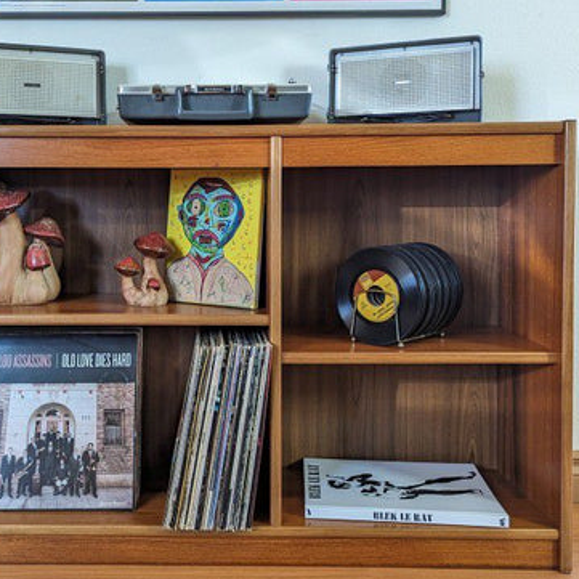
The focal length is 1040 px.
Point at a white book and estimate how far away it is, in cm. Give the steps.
Pixel: (400, 493)
Endpoints: (305, 485), (499, 502)
Apparent size = sqrt((499 - 305)^2 + (502 - 485)^2) = 195 px
True size ≈ 34.2 cm
Depth = focal length * true size / apparent size = 1040 * 34.2 / 195 = 182.4 cm
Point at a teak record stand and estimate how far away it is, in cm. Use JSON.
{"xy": [313, 353], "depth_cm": 174.7}
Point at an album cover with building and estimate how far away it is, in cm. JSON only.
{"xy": [52, 421], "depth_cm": 181.1}
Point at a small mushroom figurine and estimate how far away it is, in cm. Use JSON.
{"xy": [15, 251], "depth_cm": 186.1}
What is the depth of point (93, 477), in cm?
180.6
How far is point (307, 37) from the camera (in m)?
1.990
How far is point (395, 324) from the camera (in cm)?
178.0
